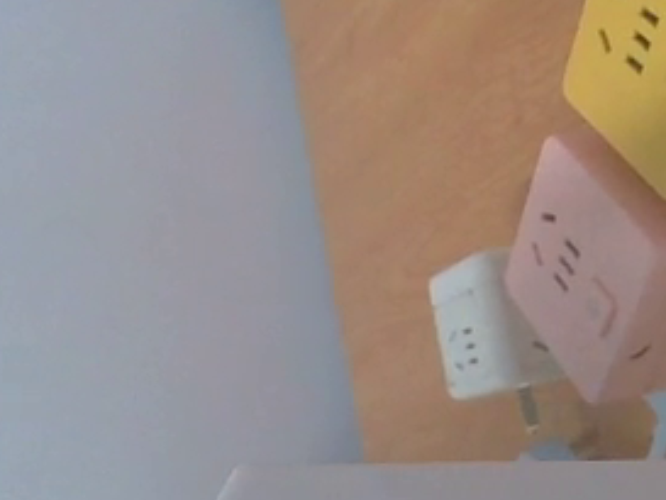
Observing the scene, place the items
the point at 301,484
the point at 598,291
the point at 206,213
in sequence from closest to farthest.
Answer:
the point at 301,484 < the point at 598,291 < the point at 206,213

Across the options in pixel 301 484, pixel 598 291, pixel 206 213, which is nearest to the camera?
pixel 301 484

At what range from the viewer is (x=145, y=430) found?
724 mm

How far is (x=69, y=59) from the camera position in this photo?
2.562ft

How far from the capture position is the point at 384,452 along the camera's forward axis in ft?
2.202

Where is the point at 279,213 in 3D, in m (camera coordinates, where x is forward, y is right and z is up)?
(0.798, -0.040, 0.029)

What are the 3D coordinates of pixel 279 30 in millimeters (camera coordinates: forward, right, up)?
(843, -42, 185)

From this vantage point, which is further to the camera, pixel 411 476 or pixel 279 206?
pixel 279 206

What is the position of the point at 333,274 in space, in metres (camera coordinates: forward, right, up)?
(0.732, 0.002, -0.019)

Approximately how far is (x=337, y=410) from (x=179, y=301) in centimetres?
14.8

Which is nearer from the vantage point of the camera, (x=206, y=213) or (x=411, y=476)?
(x=411, y=476)

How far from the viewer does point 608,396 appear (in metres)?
0.264

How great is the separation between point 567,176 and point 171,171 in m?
0.551

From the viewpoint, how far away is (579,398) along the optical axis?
0.426 m

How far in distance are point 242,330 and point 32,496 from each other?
0.187m

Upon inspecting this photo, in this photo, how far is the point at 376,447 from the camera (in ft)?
2.249

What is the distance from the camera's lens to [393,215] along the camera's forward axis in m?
0.612

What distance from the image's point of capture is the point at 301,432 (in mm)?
755

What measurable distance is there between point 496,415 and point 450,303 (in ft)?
0.390

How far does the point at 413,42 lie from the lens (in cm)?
55.8

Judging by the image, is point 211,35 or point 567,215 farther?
point 211,35

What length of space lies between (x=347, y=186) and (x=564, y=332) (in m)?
0.418

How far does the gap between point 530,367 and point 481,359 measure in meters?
0.021
